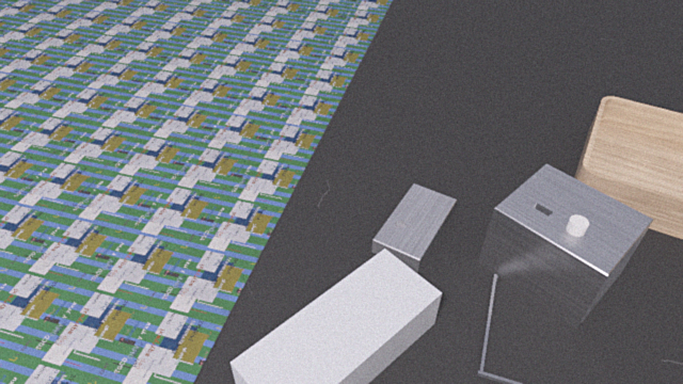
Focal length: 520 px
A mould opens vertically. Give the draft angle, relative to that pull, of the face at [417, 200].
90°

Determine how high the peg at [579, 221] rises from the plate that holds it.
0.7 centimeters

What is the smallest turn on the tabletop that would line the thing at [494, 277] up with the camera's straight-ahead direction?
18°

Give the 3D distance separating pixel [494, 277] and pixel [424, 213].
6.0 centimeters

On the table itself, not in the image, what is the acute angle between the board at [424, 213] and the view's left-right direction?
60°

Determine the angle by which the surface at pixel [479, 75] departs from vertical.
90°

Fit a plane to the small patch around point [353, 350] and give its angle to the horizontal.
0°

